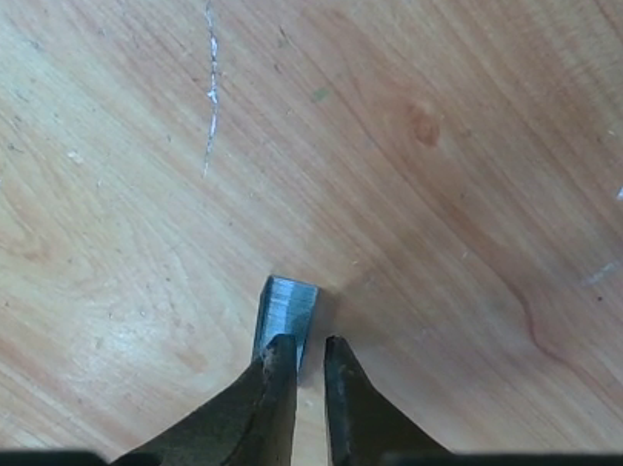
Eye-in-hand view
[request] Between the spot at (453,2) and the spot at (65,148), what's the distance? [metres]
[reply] Best guess: 0.089 m.
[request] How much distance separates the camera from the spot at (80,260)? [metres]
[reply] That's 0.154 m.
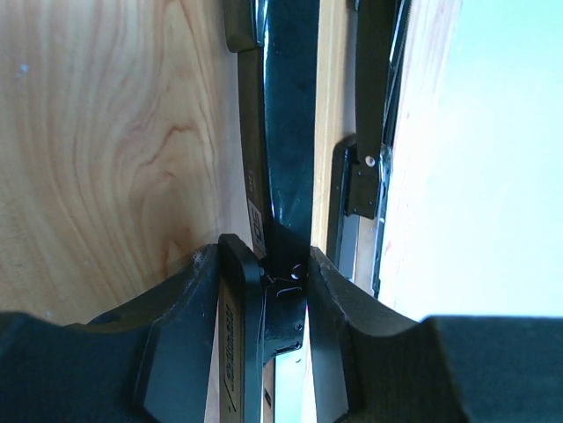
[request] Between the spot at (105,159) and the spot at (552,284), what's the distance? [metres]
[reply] Best guess: 0.446 m.
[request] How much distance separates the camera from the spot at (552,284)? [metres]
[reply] That's 0.365 m.
